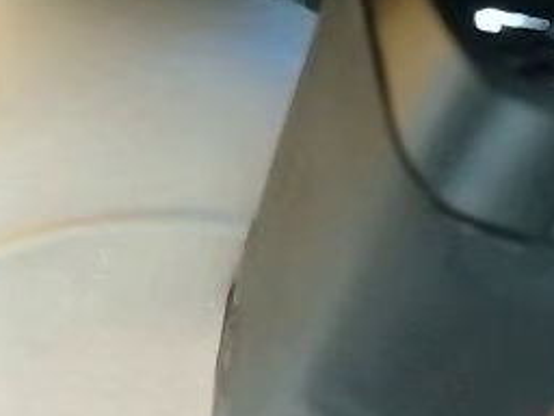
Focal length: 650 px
**Which is farther out, the spot at pixel <44, 68> or the spot at pixel <53, 391>?**
spot at pixel <53, 391>

**Which is farther out, the spot at pixel <143, 395> or the spot at pixel <533, 11>?**
spot at pixel <143, 395>

**Which is farther out, the spot at pixel <539, 107> or the spot at pixel <323, 367>?**
spot at pixel <323, 367>

**Checking: how far is the spot at pixel <53, 391> from the spot at pixel <323, 367> (mm)? Leave out the unit.**
70

**Measure how far the spot at pixel <533, 11> and the spot at pixel <44, 68> are from each other. [mm] Leave out the unit.**
67

**Tell me how far it is between the spot at pixel <143, 395> and the spot at pixel <128, 345>. [mm] Leave out the unit.**
15

**What distance separates the spot at pixel <128, 345> from the camera (mm)? Leave out the unit.**
118

